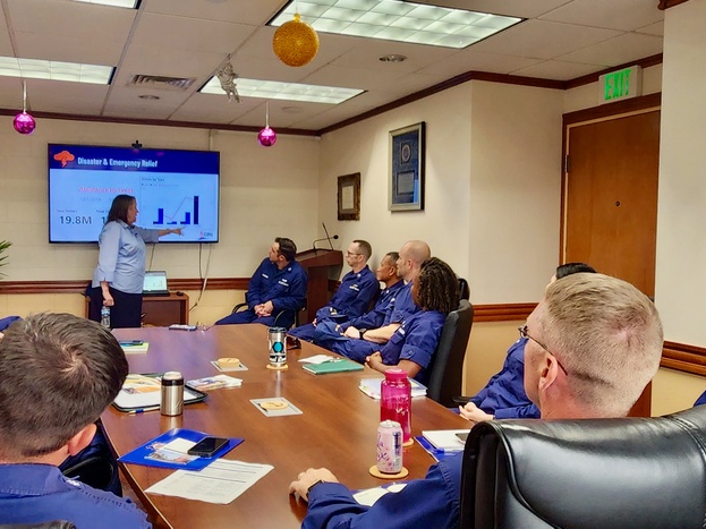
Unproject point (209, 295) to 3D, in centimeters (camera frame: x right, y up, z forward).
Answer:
(-156, -33, 713)

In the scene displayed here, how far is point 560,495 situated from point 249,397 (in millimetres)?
1804

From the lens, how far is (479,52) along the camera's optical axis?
419 cm

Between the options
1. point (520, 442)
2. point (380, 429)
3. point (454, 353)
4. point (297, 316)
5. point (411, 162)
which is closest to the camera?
point (520, 442)

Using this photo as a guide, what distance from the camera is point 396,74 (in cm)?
475

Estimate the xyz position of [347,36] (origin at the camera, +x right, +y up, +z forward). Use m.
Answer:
(-0.04, 1.30, 3.83)

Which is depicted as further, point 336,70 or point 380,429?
point 336,70

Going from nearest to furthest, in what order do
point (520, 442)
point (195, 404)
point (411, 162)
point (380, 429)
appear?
point (520, 442)
point (380, 429)
point (195, 404)
point (411, 162)

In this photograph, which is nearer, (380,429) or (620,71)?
(380,429)

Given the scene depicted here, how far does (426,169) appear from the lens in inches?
211

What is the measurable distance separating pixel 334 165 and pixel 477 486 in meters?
6.41

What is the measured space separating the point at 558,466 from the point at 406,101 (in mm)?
5045

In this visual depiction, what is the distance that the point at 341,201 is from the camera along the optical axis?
6.89 meters

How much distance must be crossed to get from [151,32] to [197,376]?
206 cm

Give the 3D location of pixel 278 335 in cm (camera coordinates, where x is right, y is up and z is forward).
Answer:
(-34, -33, 303)

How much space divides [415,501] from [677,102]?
290 centimetres

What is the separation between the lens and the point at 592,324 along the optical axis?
121cm

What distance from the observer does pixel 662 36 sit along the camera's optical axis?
3.85 m

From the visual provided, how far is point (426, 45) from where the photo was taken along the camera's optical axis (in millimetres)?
4047

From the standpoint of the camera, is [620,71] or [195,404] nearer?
[195,404]

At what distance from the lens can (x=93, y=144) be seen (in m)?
6.52

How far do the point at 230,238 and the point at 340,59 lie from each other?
10.8 ft

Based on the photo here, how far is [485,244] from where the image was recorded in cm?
489
